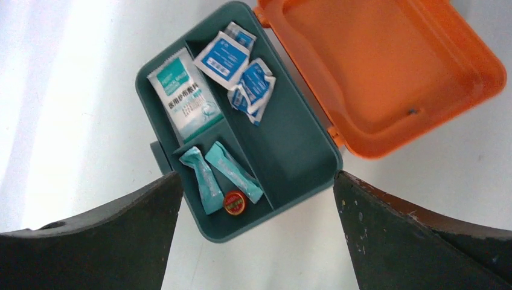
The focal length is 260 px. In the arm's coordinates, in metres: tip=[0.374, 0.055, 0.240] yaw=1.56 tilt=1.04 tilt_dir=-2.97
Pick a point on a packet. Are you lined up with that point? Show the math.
Packet: at (176, 80)
Where the gripper would land, going straight down: (291, 177)
Offset right in the image ≈ -0.126 m
Offset up in the image ≈ 0.109 m
Image right, in the arm's axes = (cos(yaw), sin(yaw)) = (cos(1.56), sin(1.56)) = (0.011, 1.000)
Image up, in the arm's axes = (-sin(yaw), cos(yaw)) = (-1.000, 0.011)
Move = offset right · image right + offset up · image up = -0.126 · (0.011, 1.000) + 0.109 · (-1.000, 0.011) = (-0.110, -0.125) m
Target = tip + move = (0.374, 0.055) + (-0.110, -0.125) = (0.264, -0.070) m
Length of the move = √((-0.110)² + (-0.125)²) = 0.167 m
Lined up (within 0.02 m)? 0.167 ≥ 0.02, so no
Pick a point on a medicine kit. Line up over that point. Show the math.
Medicine kit: at (399, 67)
Where the gripper would land, going straight down: (291, 177)
Offset right in the image ≈ 0.110 m
Offset up in the image ≈ 0.113 m
Image right, in the arm's axes = (cos(yaw), sin(yaw)) = (cos(1.56), sin(1.56)) = (0.011, 1.000)
Image up, in the arm's axes = (-sin(yaw), cos(yaw)) = (-1.000, 0.011)
Move = offset right · image right + offset up · image up = 0.110 · (0.011, 1.000) + 0.113 · (-1.000, 0.011) = (-0.112, 0.111) m
Target = tip + move = (0.374, 0.055) + (-0.112, 0.111) = (0.262, 0.166) m
Length of the move = √((-0.112)² + 0.111²) = 0.158 m
Lined up to begin with (within 0.02 m)? 0.158 ≥ 0.02, so no
